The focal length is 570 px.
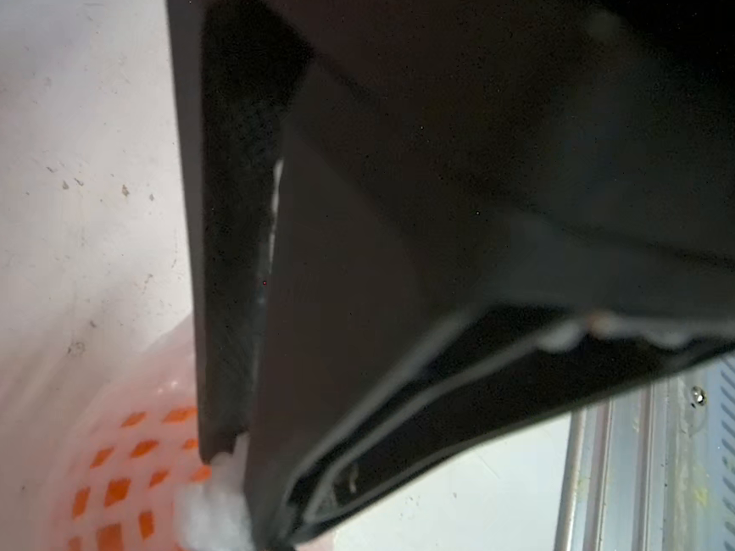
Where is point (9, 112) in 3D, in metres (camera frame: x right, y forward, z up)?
(-0.115, 0.162, 0.050)

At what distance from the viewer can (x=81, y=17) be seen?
0.19 meters

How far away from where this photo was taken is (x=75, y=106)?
0.582 feet

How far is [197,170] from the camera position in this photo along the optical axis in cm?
7.3

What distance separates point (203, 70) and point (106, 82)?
149 mm

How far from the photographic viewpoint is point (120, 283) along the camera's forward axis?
6.65 inches

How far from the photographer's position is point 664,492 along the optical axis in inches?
12.51

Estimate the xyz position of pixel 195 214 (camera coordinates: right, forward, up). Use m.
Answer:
(-0.024, 0.076, 0.008)

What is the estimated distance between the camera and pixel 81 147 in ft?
0.57

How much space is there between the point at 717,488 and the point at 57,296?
0.34 m

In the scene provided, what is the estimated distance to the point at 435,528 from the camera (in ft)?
0.73

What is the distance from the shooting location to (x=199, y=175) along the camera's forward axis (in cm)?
7.3

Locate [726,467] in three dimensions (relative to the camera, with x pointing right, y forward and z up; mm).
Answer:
(185, 359, -96)

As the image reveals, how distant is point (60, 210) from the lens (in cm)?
16.3
